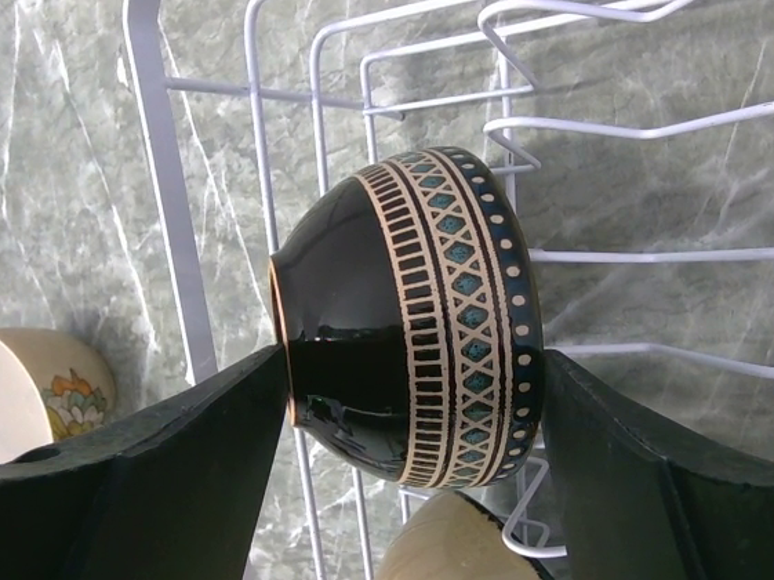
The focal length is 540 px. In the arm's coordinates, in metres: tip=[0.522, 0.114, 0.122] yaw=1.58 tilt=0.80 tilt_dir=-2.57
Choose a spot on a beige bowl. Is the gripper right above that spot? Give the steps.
Beige bowl: at (47, 388)
Spot straight below the gripper: (410, 359)
Error right in the picture ≈ -0.298 m
Error up in the picture ≈ -0.084 m
Picture right, in the arm's axes = (cos(yaw), sin(yaw)) = (cos(1.58), sin(1.58)) = (-0.009, 1.000)
Picture up, in the arm's axes = (-sin(yaw), cos(yaw)) = (-1.000, -0.009)
Move = error right × picture right + error up × picture up = -0.298 × (-0.009, 1.000) + (-0.084) × (-1.000, -0.009) = (0.087, -0.297) m
New position = tip + move = (0.522, 0.114) + (0.087, -0.297) = (0.609, -0.183) m
Distance to move = √(0.087² + (-0.297)²) = 0.309 m
Lined up (within 0.02 m)? 0.309 ≥ 0.02, so no
